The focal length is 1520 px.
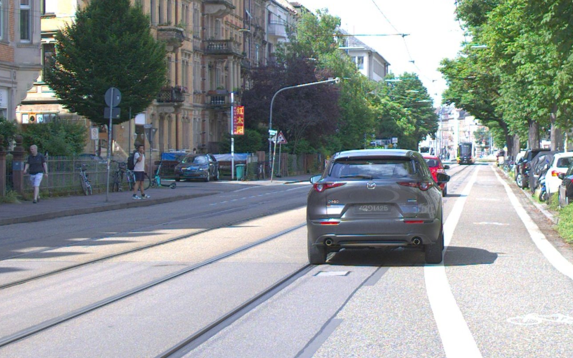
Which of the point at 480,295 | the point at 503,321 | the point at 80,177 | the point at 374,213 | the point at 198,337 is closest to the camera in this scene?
the point at 198,337

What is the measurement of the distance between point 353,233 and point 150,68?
48.7 metres

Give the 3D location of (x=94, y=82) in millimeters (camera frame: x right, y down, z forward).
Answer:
(-8425, -4222, 66814)

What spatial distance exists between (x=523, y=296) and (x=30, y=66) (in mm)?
49324

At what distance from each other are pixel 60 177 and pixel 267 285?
3075 cm

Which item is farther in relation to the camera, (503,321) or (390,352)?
(503,321)

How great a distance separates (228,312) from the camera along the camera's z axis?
47.7 feet

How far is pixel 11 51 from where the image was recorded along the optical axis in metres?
60.6

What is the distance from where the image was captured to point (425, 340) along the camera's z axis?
480 inches

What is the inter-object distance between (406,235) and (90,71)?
49271mm

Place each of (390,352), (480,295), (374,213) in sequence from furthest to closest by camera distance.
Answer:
(374,213)
(480,295)
(390,352)

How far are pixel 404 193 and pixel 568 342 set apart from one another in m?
7.26

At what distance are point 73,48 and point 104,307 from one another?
5469cm

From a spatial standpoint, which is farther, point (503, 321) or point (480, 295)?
point (480, 295)

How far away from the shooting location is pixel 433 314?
14.1m

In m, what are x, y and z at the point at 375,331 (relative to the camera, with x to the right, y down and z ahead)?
(0.75, 1.27, 12.78)

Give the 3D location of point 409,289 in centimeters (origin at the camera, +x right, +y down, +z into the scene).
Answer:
(136, 121, 1680)

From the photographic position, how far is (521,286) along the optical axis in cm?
1705

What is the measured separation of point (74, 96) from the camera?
6848 cm

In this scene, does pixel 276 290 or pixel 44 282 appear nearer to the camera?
pixel 276 290

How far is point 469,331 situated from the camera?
12.7 meters

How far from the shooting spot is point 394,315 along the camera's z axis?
14.0 meters

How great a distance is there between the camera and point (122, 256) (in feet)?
72.1
